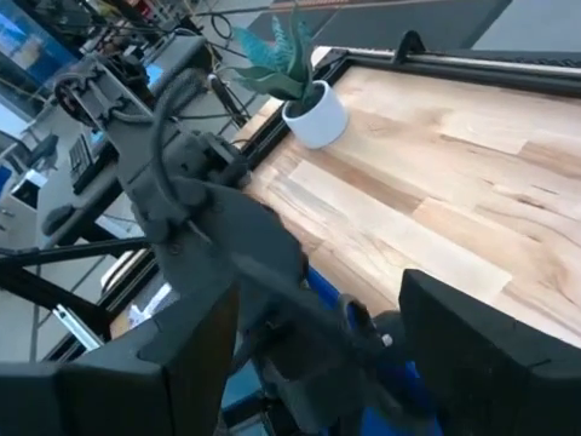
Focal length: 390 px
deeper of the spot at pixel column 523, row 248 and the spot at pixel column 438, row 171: The spot at pixel column 438, row 171.
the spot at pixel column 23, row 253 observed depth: 66.2 centimetres.
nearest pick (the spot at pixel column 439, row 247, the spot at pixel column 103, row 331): The spot at pixel column 439, row 247.
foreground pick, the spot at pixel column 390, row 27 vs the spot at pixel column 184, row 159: The spot at pixel column 184, row 159.
